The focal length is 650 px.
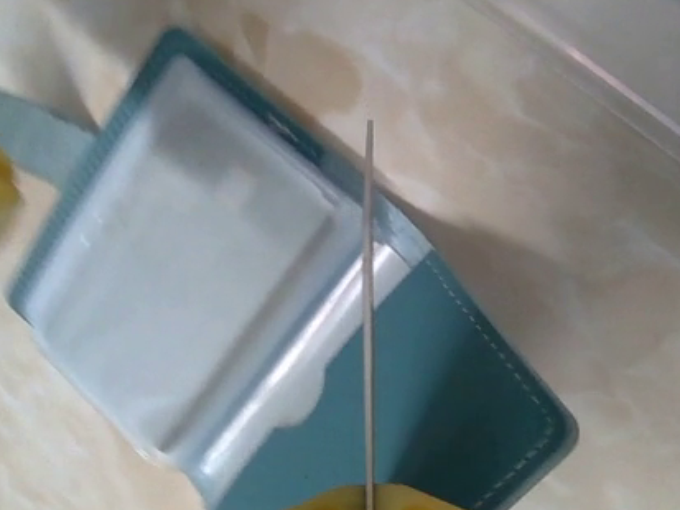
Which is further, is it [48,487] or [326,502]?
[48,487]

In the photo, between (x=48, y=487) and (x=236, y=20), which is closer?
(x=236, y=20)

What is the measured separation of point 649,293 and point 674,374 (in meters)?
0.021

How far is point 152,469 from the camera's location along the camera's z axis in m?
0.203

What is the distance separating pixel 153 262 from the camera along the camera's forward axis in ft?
0.596

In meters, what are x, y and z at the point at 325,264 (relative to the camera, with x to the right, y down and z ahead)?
(-0.004, 0.002, 0.165)

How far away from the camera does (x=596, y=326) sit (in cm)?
15.6

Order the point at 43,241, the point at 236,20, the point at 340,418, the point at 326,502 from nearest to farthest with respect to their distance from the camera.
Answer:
1. the point at 326,502
2. the point at 340,418
3. the point at 236,20
4. the point at 43,241

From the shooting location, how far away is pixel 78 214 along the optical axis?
0.193m

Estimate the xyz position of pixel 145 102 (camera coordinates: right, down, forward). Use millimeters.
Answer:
(-53, -42, 182)

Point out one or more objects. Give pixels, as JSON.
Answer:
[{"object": "credit card", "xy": [369, 318]}]

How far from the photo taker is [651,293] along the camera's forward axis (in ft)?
0.495

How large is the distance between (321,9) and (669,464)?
14.5 centimetres

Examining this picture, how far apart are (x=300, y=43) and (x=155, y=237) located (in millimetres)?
66

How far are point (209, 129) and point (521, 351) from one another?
9.9 centimetres

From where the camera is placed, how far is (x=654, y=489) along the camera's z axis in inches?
6.10

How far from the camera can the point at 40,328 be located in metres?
0.203

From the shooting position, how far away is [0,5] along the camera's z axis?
202 millimetres
